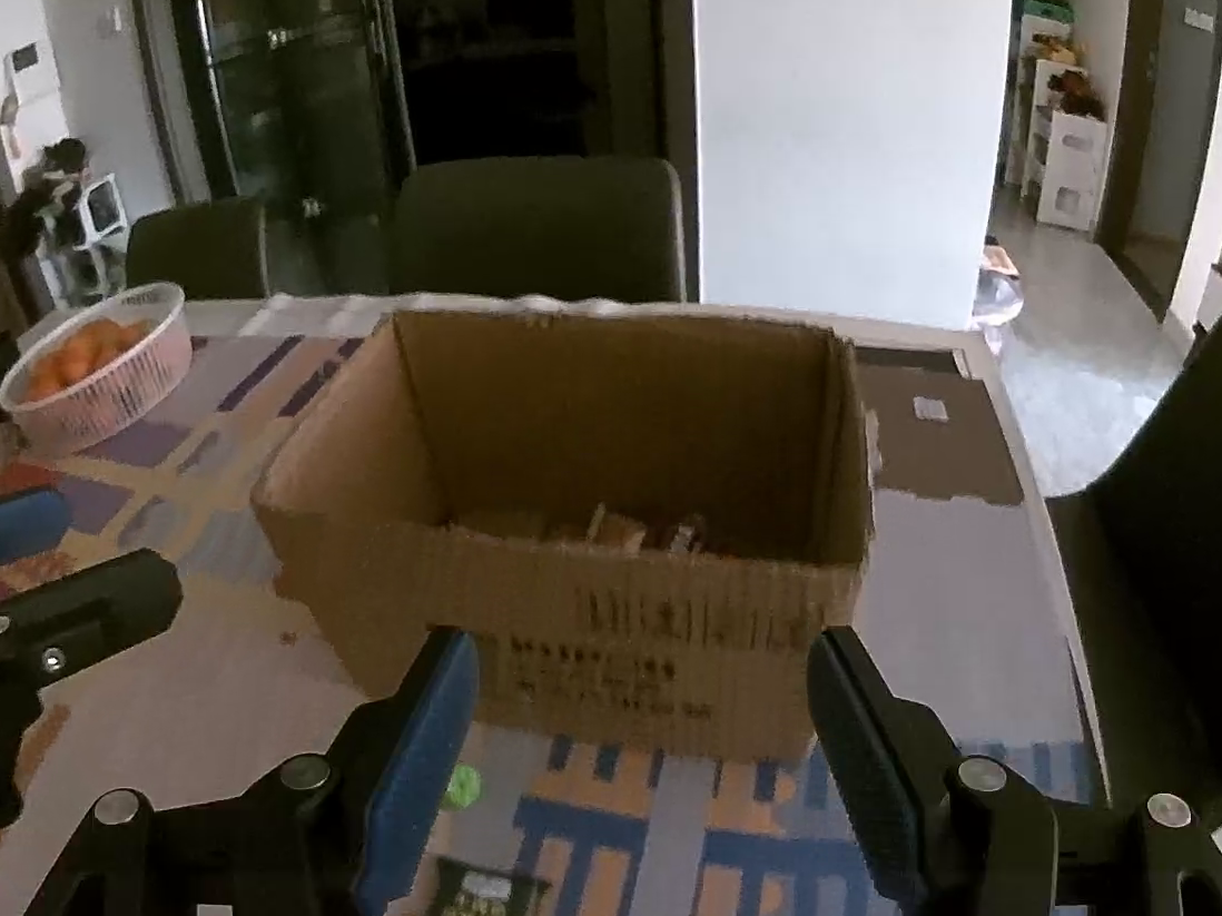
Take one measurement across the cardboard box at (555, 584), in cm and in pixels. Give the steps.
Real size ≈ 18.8 cm
Edges: (542, 730), (581, 316)
Size in pixels = √((581 − 542)² + (730 − 316)²) = 416 px
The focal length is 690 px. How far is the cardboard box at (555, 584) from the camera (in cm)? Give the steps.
Distance = focal length × real size ÷ size in pixels = 690 × 18.8 ÷ 416 = 31.2 cm
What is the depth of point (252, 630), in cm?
34.8
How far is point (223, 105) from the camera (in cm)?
174.3
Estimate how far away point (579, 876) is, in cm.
24.5
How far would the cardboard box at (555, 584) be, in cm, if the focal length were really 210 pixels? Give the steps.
Distance = focal length × real size ÷ size in pixels = 210 × 18.8 ÷ 416 = 9.5 cm
